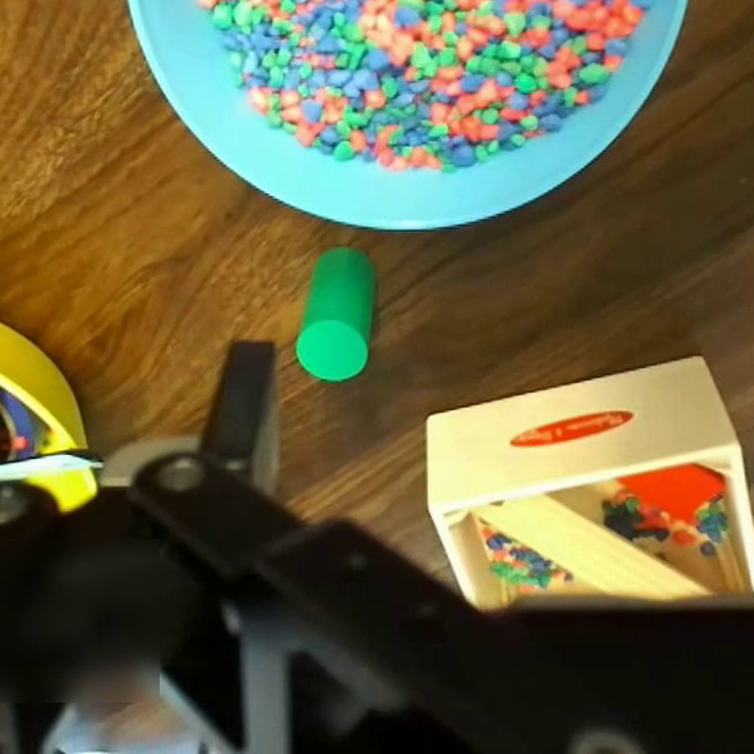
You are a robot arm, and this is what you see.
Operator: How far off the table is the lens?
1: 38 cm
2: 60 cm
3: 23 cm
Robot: 1
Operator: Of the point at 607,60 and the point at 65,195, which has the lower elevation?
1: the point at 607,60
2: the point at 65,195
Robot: 2
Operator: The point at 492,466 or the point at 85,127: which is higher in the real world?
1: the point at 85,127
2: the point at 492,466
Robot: 2
